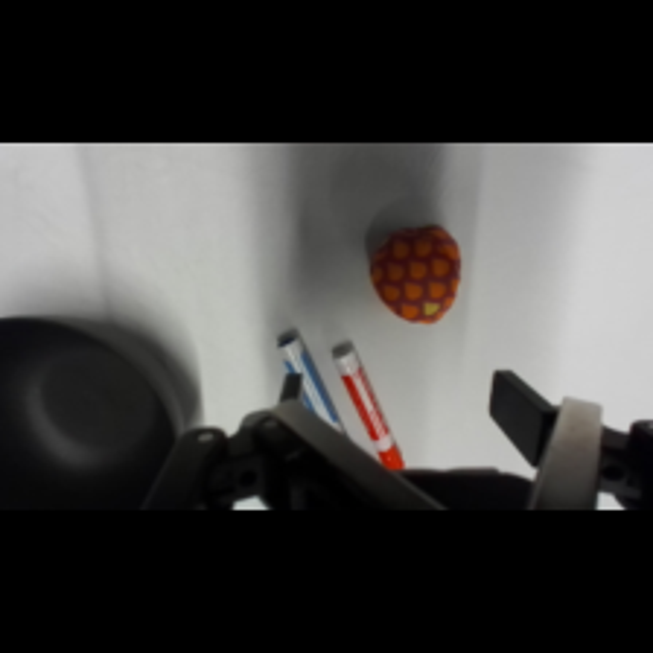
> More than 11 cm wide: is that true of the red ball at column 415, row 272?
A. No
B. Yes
A
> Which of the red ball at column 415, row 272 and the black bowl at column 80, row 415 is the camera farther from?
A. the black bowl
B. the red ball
A
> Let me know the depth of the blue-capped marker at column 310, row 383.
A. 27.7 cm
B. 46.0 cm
A
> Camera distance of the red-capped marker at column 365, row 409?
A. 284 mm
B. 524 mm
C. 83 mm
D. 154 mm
A
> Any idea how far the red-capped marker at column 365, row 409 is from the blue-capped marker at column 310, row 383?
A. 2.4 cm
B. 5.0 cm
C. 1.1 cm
B
